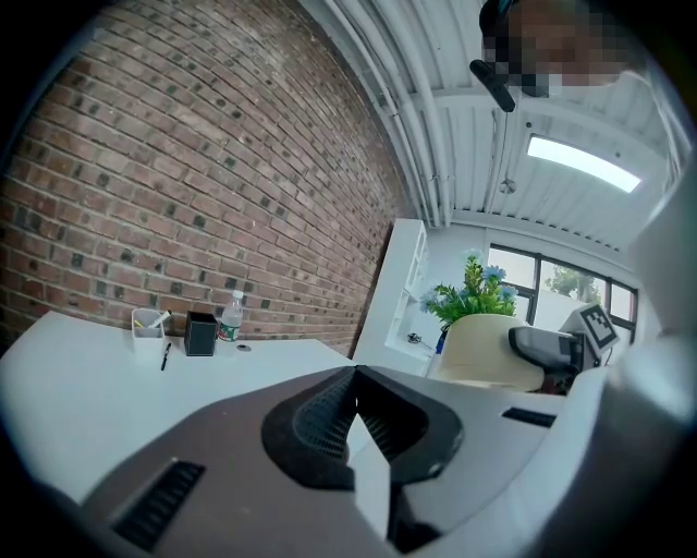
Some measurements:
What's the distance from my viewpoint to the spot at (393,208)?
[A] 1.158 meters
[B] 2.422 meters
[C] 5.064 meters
A
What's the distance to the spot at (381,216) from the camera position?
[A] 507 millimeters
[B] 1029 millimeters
B
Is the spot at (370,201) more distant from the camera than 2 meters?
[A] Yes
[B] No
B
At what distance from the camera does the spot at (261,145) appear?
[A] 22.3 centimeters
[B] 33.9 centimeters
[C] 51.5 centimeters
B
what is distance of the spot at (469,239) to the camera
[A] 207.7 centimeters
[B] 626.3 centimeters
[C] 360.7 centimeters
A
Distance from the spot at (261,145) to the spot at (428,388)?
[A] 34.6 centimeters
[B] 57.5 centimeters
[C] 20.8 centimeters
B
